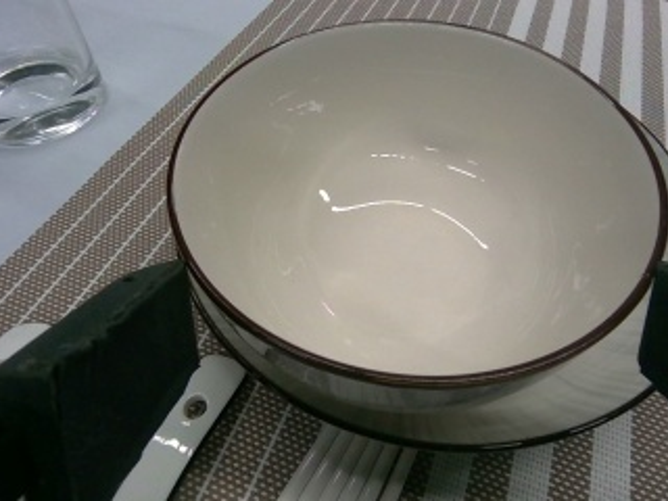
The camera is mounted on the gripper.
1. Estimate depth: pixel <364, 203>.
184 millimeters
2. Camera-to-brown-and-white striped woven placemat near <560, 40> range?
263 millimeters
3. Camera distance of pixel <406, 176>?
188 millimeters
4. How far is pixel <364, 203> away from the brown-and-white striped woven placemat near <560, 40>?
183 millimeters
